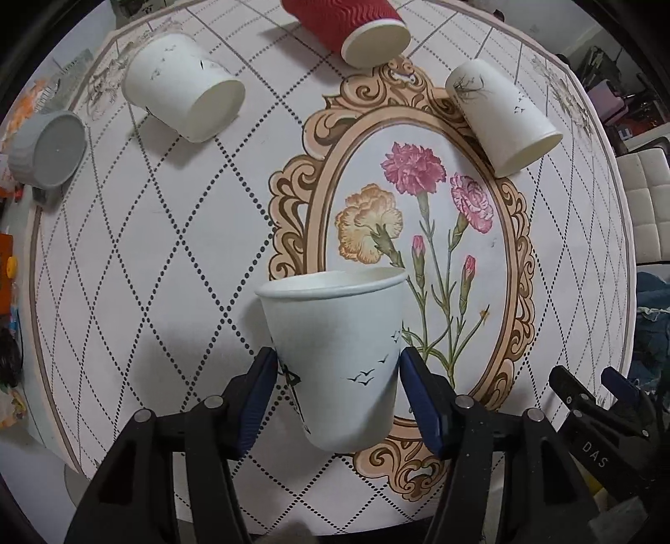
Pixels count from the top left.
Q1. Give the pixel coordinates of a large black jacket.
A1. I don't see any large black jacket in this image.

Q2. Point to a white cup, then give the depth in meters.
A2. column 502, row 117, 0.122 metres

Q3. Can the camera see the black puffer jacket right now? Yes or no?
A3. no

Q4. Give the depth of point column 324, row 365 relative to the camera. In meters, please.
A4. Depth: 0.097 metres.

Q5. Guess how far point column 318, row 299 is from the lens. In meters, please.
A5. About 0.090 metres from the camera.

